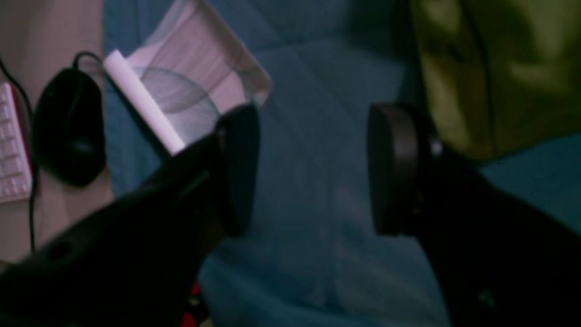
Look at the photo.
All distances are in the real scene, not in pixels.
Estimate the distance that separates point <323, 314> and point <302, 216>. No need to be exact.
around 6 centimeters
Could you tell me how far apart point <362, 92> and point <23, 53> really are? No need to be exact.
around 38 centimeters
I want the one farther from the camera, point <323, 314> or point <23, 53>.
point <23, 53>
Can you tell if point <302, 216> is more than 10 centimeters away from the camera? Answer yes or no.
yes
